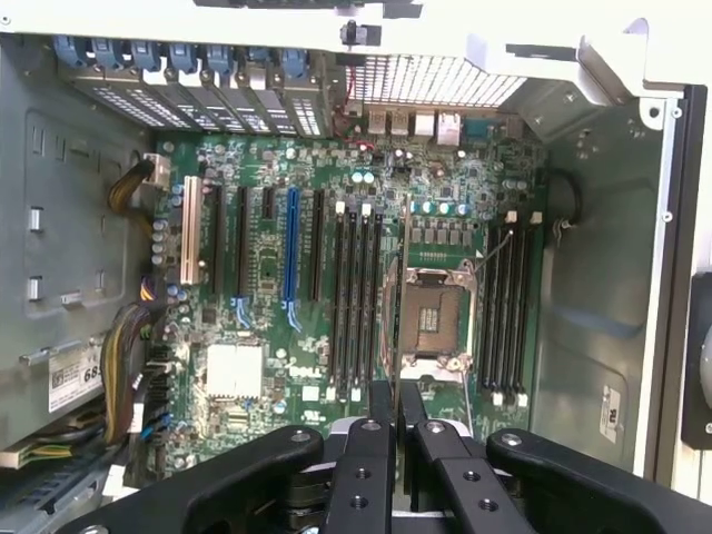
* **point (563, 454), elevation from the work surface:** 12.2 cm.
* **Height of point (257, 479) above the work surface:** 12.6 cm.
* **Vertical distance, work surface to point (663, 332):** 0.0 cm.
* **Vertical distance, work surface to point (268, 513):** 12.0 cm.
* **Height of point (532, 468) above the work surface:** 12.3 cm.
